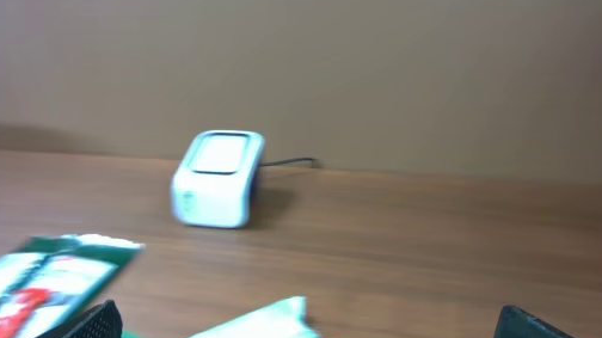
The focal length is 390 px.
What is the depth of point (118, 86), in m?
0.65
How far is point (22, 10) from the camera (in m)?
0.63
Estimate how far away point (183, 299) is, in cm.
36.4
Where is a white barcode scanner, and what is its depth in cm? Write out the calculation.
Location: (214, 177)
Endpoints: (176, 169), (255, 185)
Size in the image = √((255 - 176)² + (185 - 169)²) = 81 px
True size ≈ 9.9 cm
Depth = focal length · true size / size in the image = 390 · 9.9 / 81 = 47.7 cm
